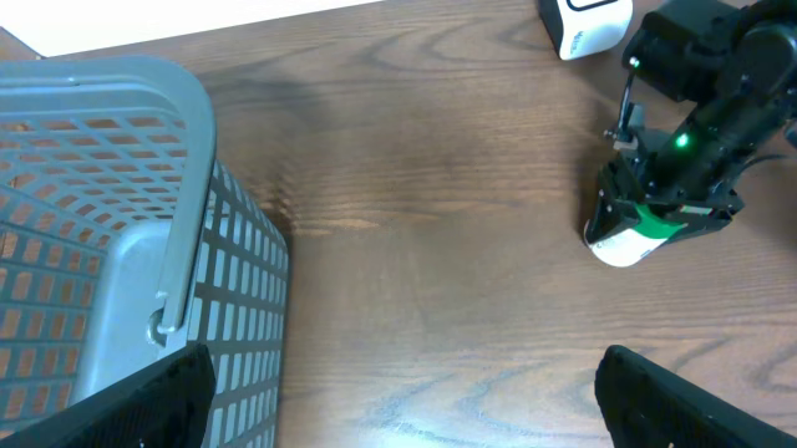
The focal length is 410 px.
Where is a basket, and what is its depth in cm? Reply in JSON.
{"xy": [145, 259], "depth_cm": 49.8}
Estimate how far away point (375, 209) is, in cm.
51.2
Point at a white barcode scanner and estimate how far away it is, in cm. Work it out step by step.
Location: (585, 23)
Endpoints: (548, 29), (625, 29)
Span in the image = 625 - 548 = 77 px
True span ~ 9.4 cm
Depth = focal length * true span / span in the image = 410 * 9.4 / 77 = 50.1 cm
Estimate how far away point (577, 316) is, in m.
0.454
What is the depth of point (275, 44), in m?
0.601
